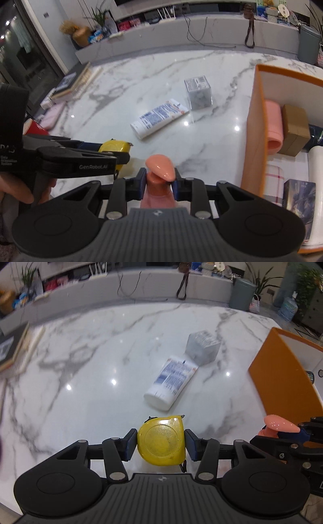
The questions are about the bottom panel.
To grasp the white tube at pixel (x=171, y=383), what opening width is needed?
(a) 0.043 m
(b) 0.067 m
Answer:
(a) 0.043 m
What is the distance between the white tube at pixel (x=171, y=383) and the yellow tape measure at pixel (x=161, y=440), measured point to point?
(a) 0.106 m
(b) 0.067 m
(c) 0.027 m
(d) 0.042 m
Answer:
(a) 0.106 m
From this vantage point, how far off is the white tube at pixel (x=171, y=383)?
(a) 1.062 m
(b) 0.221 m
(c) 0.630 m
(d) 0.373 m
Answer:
(b) 0.221 m
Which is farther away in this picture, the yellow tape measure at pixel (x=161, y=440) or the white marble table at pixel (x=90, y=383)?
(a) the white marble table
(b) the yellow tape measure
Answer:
(a) the white marble table
